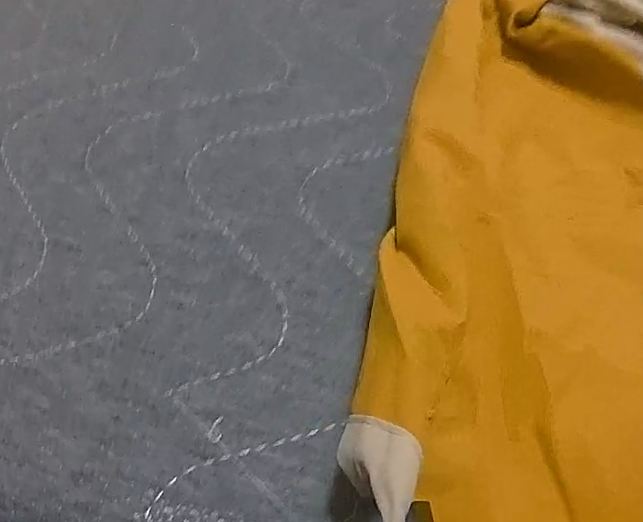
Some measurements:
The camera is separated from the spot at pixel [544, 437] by 21.2 cm.
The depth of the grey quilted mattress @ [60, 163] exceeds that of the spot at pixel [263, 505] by 9.2 cm.
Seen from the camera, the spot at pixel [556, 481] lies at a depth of 20.4 cm.
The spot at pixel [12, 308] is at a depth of 24.8 cm.
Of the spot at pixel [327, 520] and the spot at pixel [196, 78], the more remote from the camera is the spot at pixel [196, 78].
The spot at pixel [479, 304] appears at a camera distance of 23.3 cm.
